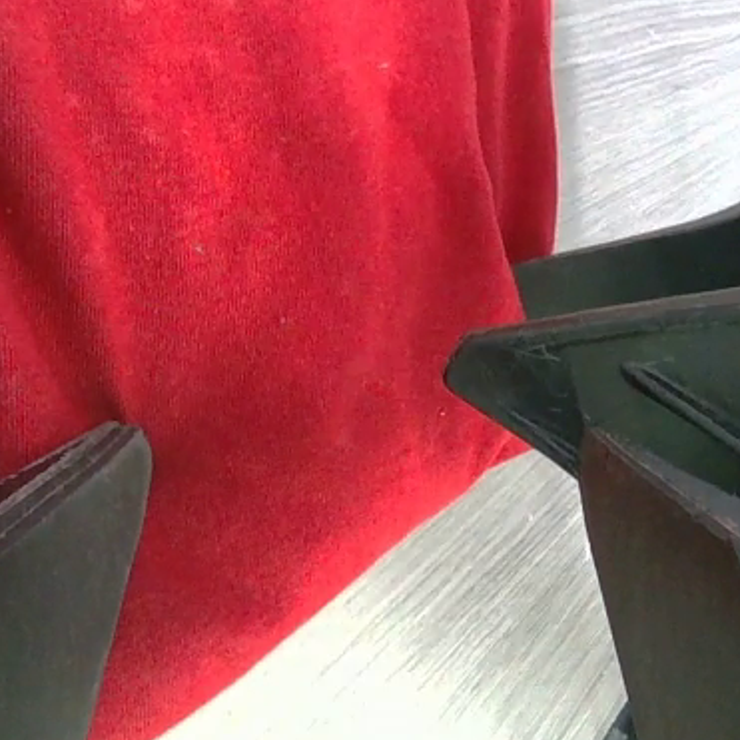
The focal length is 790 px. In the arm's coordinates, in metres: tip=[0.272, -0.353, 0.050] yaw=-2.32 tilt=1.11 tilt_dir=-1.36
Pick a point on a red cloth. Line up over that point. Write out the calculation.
Red cloth: at (178, 152)
Where the gripper would land: (267, 437)
Offset right in the picture ≈ -0.021 m
Offset up in the picture ≈ 0.057 m
Picture right, in the arm's axes = (cos(yaw), sin(yaw)) = (cos(-2.32), sin(-2.32)) = (-0.681, -0.732)
Picture up, in the arm's axes = (-sin(yaw), cos(yaw)) = (0.732, -0.681)
Move = offset right * picture right + offset up * picture up = -0.021 * (-0.681, -0.732) + 0.057 * (0.732, -0.681) = (0.056, -0.023) m
Target = tip + move = (0.272, -0.353) + (0.056, -0.023) = (0.328, -0.376) m
Distance to move = sqrt(0.056^2 + (-0.023)^2) = 0.061 m
Lined up before moving (within 0.02 m)? 0.061 >= 0.02, so no
